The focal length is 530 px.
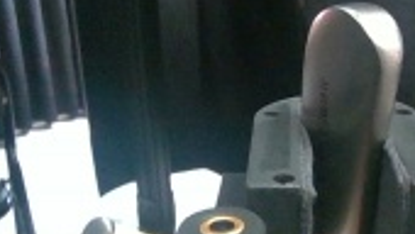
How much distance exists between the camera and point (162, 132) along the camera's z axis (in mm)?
1575

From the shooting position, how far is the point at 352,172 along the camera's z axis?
0.09 meters

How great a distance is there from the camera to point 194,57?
157.3cm

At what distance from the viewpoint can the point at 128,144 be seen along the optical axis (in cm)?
154.3

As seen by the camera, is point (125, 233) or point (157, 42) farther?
point (157, 42)

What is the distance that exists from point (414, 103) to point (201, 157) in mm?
716

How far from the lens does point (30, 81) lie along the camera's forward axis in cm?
243.5

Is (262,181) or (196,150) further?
(196,150)

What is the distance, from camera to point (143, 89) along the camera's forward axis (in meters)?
1.48

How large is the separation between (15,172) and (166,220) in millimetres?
605

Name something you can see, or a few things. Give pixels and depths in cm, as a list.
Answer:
- metal utensil handle (347,93): 8.7 cm

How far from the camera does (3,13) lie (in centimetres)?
224.7

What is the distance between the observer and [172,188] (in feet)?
5.50

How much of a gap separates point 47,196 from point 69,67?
2.487 feet

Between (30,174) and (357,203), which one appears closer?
(357,203)

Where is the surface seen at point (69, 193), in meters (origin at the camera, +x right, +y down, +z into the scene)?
(-0.486, 0.279, 1.994)

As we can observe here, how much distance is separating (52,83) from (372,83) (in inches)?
99.24

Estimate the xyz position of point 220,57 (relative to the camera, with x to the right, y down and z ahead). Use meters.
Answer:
(0.044, -0.169, 1.521)
